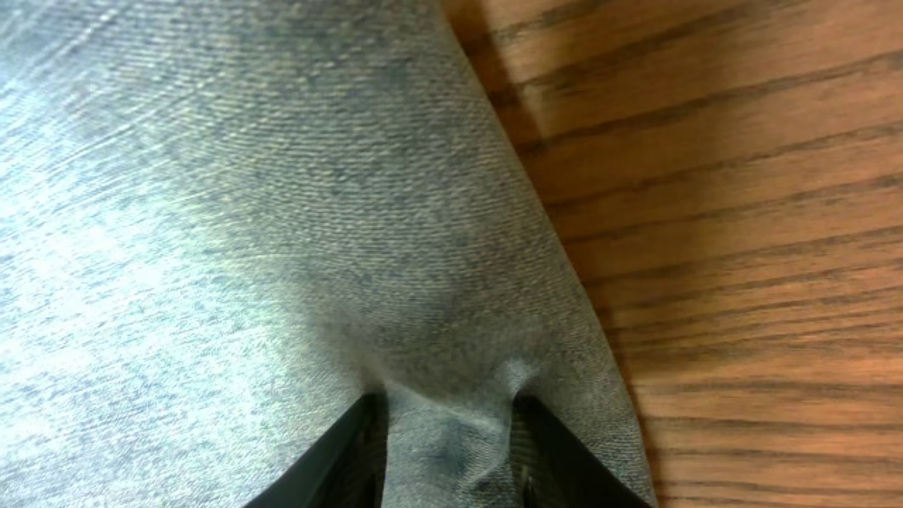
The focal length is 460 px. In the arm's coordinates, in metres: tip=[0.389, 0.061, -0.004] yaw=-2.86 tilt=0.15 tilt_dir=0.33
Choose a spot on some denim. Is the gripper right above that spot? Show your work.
Denim: pixel (280, 247)
Where the gripper would land: (446, 420)
Gap right in the image ≈ -0.030 m
Gap up in the image ≈ 0.038 m
Image right, in the arm's axes = (cos(yaw), sin(yaw)) = (cos(-2.86), sin(-2.86)) = (-0.961, -0.278)
Image up, in the arm's axes = (-sin(yaw), cos(yaw)) = (0.278, -0.961)
Move = gap right * image right + gap up * image up = -0.030 * (-0.961, -0.278) + 0.038 * (0.278, -0.961) = (0.039, -0.028) m
Target = tip + move = (0.389, 0.061) + (0.039, -0.028) = (0.428, 0.033) m
Distance to move = sqrt(0.039^2 + (-0.028)^2) = 0.048 m
Lined up (within 0.02 m)? 0.048 >= 0.02, so no
